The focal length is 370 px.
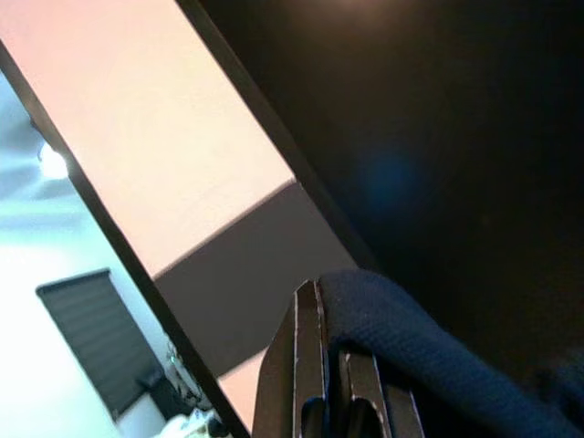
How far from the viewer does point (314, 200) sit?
0.636m

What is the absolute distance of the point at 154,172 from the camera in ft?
2.210

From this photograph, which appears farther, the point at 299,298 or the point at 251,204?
the point at 251,204

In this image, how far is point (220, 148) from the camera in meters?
0.654

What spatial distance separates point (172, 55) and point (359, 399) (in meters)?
0.720

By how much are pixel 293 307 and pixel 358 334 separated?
0.061 feet

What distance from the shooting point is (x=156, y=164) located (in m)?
0.672

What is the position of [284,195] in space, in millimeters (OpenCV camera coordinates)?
(-19, -38, 648)

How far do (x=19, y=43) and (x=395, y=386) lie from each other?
92.3 cm

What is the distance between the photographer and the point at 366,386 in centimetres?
6.5

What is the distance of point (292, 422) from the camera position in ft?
0.206

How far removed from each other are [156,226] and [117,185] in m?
0.109

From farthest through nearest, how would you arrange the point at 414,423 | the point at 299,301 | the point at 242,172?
the point at 242,172 → the point at 299,301 → the point at 414,423

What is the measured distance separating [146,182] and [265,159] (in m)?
0.227

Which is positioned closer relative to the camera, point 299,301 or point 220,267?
point 299,301

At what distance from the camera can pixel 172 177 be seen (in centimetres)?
66.8

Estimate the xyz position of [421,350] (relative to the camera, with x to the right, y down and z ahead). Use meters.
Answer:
(0.024, 0.026, 0.071)

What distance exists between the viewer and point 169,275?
67.9cm

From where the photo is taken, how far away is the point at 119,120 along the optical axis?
0.683 metres

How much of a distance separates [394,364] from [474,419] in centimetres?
1.8

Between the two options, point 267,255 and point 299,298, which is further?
point 267,255

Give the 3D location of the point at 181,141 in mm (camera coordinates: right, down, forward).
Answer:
(-205, -136, 664)

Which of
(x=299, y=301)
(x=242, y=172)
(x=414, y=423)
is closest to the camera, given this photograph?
(x=414, y=423)
